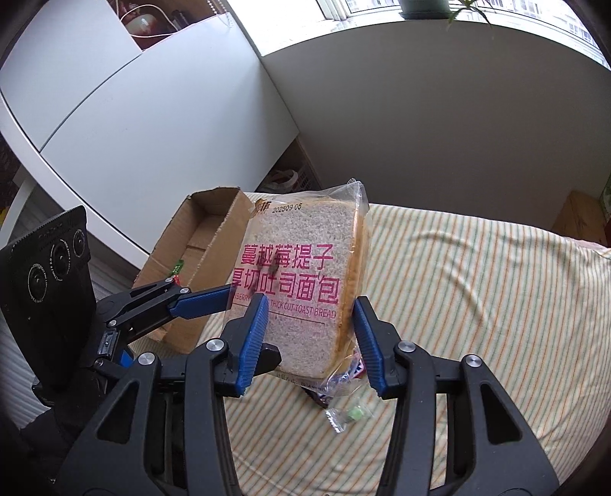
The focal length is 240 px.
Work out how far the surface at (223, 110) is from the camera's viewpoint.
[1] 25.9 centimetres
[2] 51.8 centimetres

[2] 51.8 centimetres

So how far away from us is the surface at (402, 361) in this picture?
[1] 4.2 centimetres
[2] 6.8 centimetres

[2] 6.8 centimetres

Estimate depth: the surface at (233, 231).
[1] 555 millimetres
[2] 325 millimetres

[2] 325 millimetres

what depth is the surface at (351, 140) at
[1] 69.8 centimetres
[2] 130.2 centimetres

[1] 69.8 centimetres

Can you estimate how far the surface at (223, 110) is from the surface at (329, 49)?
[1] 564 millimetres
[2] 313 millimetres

[2] 313 millimetres

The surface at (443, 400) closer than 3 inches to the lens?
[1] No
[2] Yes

[1] No

